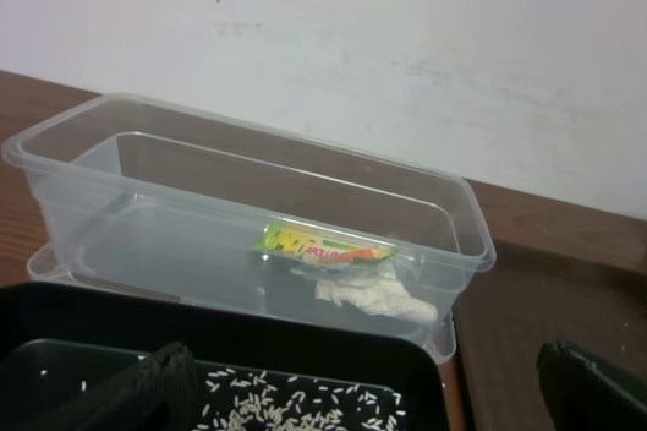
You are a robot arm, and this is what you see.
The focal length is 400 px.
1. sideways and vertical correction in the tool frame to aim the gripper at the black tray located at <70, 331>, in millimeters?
182 millimeters to the left, 96 millimeters down
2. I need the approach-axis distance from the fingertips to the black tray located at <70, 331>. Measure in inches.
about 4.6 inches
